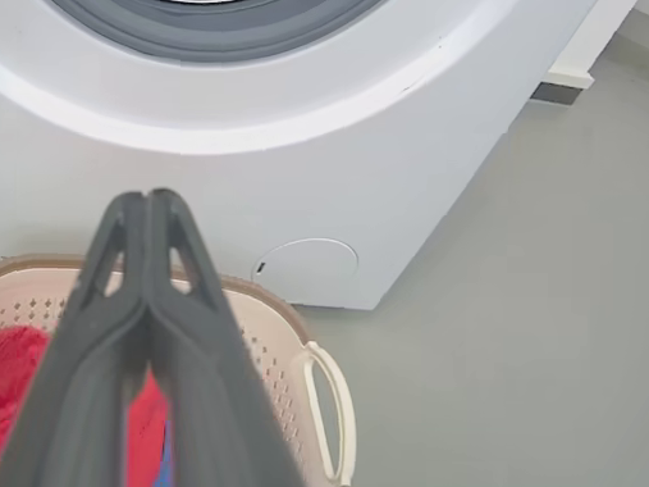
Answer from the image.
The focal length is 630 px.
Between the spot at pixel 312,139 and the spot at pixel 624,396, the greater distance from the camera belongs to the spot at pixel 624,396.
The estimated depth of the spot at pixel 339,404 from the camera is 50 centimeters.
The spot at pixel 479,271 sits 95 centimeters from the camera.
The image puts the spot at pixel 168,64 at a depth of 48 centimeters.
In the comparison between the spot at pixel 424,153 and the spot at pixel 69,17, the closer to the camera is the spot at pixel 69,17.
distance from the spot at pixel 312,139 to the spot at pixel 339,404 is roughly 21 centimeters
